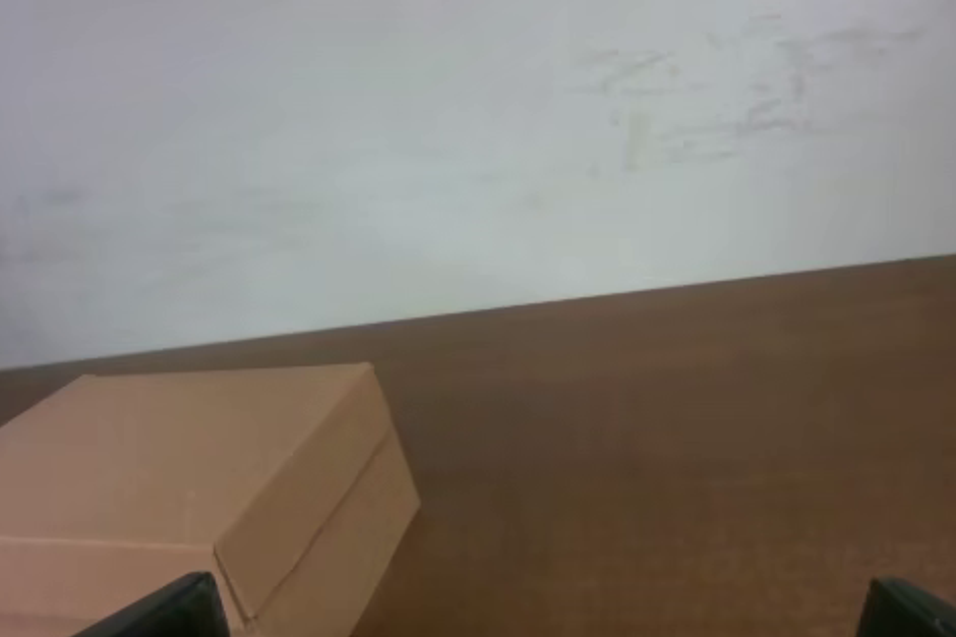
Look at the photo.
(1) How much do the fingers need to go left or right to get in line with the box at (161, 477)?
1: left: 168 mm
2: right: 168 mm
Solution: 1
(2) Tell me whether the jaws would still fall short of the box once pushed 100 mm along their axis.
1: Yes
2: No
Solution: 1
